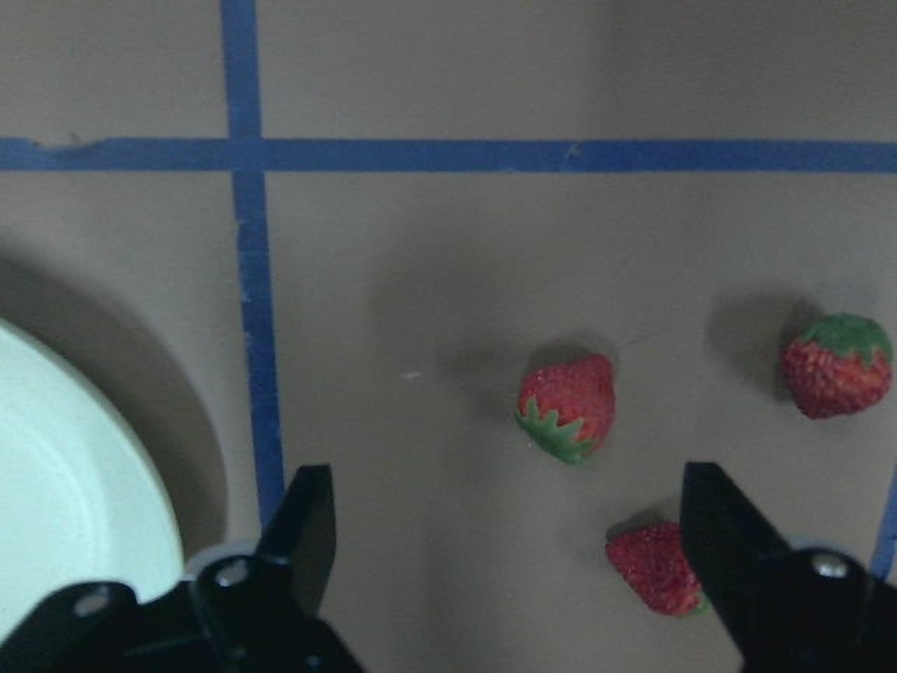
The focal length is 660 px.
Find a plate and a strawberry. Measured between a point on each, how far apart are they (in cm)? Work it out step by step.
Plate: pixel (86, 505), depth ~ 22.3 cm
Strawberry: pixel (836, 365), depth ~ 20.4 cm
Offset in the image plane ~ 24.9 cm
Depth offset = 22.3 - 20.4 = 1.9 cm
Straight-line distance = sqrt(offset in the image plane**2 + depth offset**2) = sqrt(24.9**2 + 1.9**2) = 25.0 cm
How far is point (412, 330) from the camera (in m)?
0.218
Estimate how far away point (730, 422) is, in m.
0.237
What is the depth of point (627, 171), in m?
0.206
